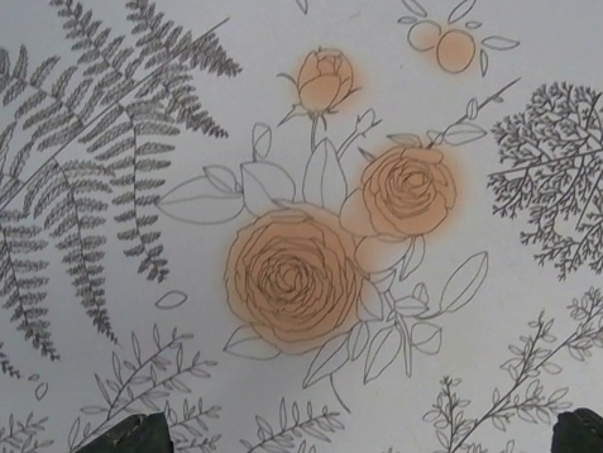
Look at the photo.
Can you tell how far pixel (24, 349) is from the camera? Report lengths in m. Its depth is about 0.165 m.
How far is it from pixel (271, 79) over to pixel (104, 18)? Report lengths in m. That's roughly 0.054 m.
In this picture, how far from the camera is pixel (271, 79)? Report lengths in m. Estimated at 0.162 m.
